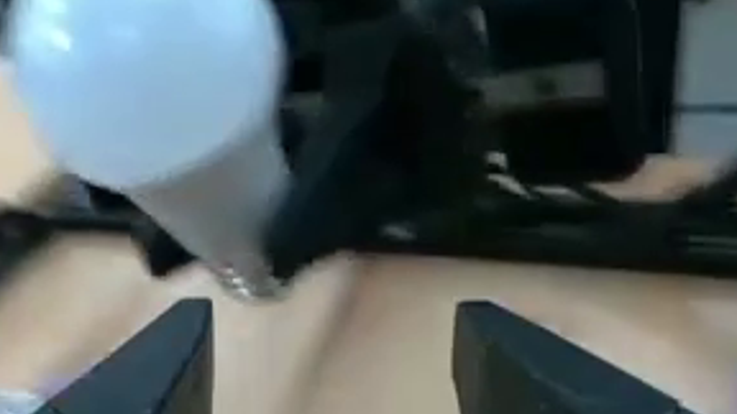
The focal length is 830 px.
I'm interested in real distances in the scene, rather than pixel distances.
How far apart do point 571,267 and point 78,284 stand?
38.7cm

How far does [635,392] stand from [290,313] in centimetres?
53.5

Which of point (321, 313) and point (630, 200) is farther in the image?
point (630, 200)

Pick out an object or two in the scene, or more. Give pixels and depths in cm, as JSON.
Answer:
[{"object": "bulb", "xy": [147, 42], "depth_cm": 15.4}]

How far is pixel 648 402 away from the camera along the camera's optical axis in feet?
0.26

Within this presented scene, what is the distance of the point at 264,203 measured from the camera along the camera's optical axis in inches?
7.39

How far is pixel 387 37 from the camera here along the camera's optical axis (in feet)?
0.75

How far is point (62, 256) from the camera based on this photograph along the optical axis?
27.71 inches

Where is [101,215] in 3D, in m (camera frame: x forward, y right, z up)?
(0.726, -0.242, -0.008)

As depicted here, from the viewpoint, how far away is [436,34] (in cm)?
22.6

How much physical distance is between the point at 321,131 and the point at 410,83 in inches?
1.28

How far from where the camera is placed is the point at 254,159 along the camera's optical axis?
17.3cm

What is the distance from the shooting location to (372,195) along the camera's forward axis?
0.729 feet

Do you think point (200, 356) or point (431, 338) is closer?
point (200, 356)

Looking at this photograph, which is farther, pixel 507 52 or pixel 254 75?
pixel 507 52

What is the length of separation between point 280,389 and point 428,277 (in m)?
0.15

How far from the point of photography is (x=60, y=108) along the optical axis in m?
0.15

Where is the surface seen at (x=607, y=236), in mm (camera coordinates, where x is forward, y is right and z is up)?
(615, 167, -20)
